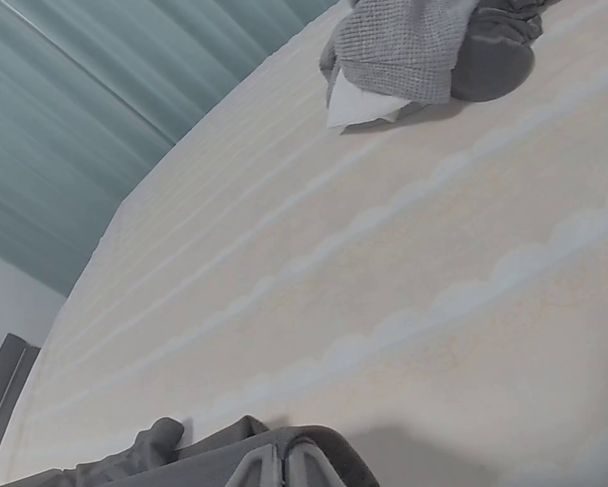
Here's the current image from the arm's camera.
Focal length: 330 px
1. Which object has the greater depth, pixel (504,353) or pixel (89,85)? Tell me briefly.
That would be pixel (89,85).
2. Estimate depth: pixel (40,223). Use centimetres. Tell me briefly.
Close to 164.5 cm.
3. what is distance of pixel (14,100) to the camera
Use centimetres. Tell me briefly.
I'd estimate 117.9 cm.
4. From the camera's point of view, is pixel (54,12) more than 74 cm away? Yes or no?
yes
